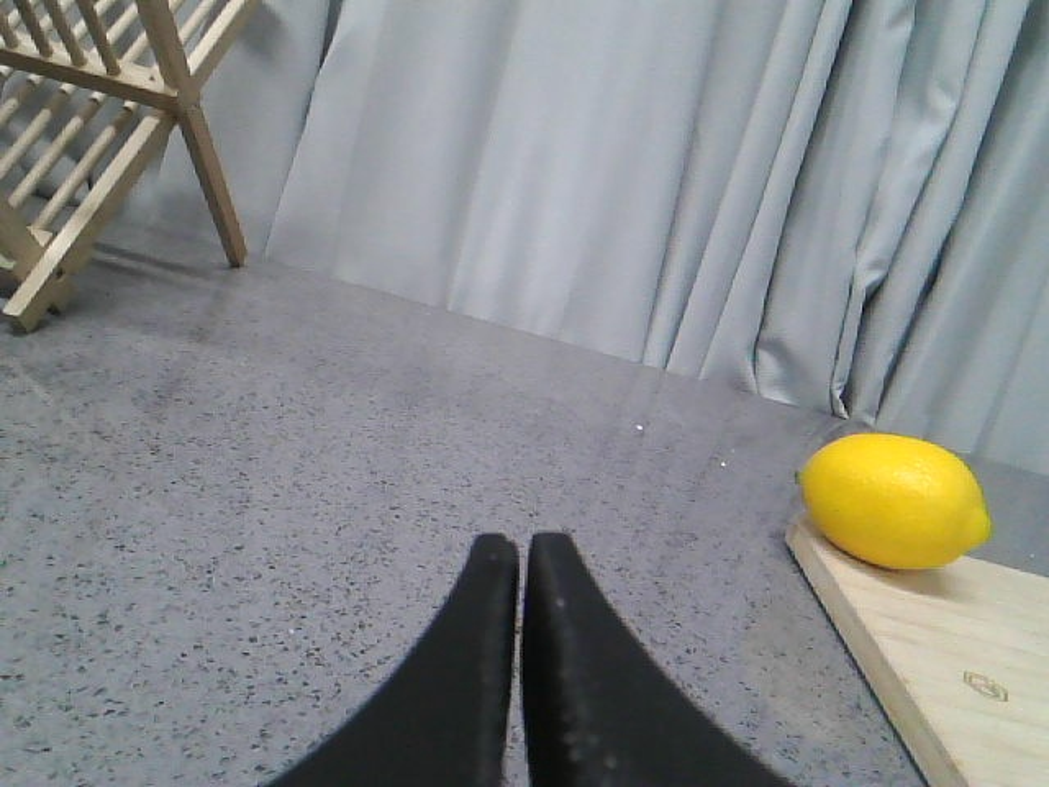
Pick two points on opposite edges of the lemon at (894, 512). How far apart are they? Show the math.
Real span ≈ 6.5 cm
Opposite edges: (894, 435), (894, 568)
Span in pixels = 568 − 435 = 133 px
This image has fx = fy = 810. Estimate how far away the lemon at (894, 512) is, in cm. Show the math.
Distance = focal length × real span ÷ span in pixels = 810 × 6.5 ÷ 133 = 39.6 cm
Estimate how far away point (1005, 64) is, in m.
0.691
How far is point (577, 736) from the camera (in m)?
0.068
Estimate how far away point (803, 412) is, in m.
0.769
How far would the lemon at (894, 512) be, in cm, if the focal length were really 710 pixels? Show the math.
Distance = focal length × real span ÷ span in pixels = 710 × 6.5 ÷ 133 = 34.7 cm
